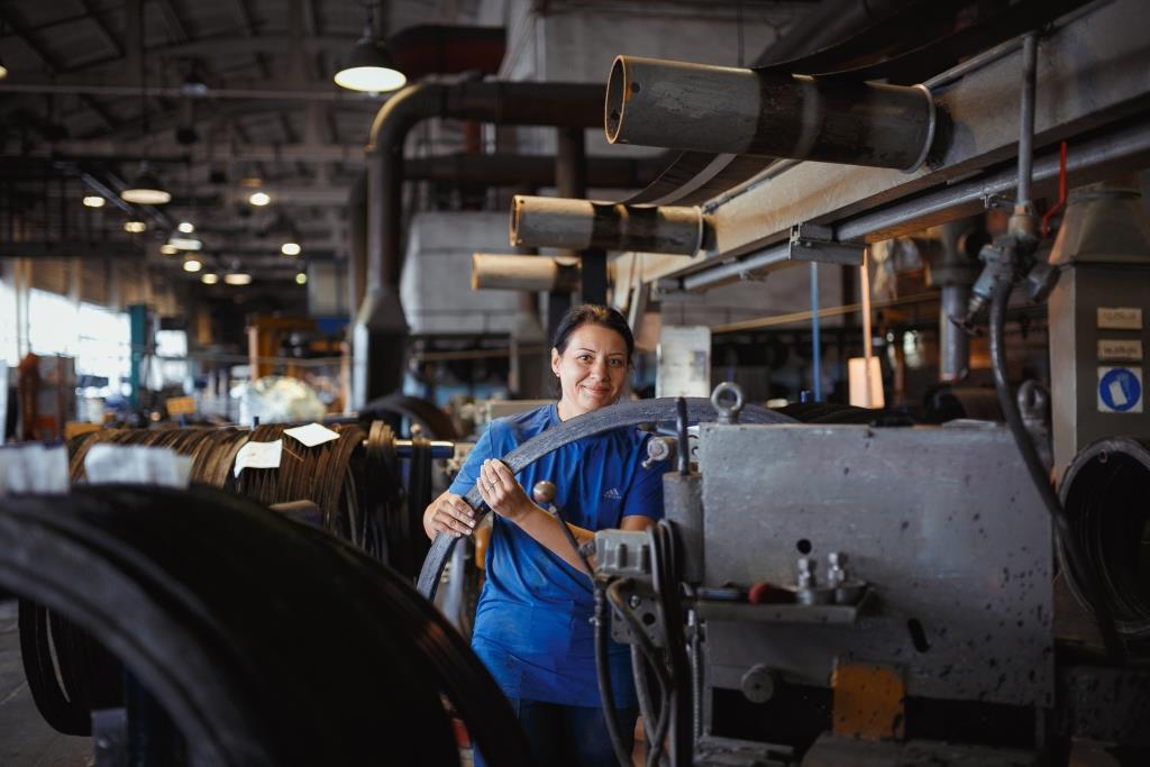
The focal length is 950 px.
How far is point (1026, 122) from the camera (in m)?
1.47
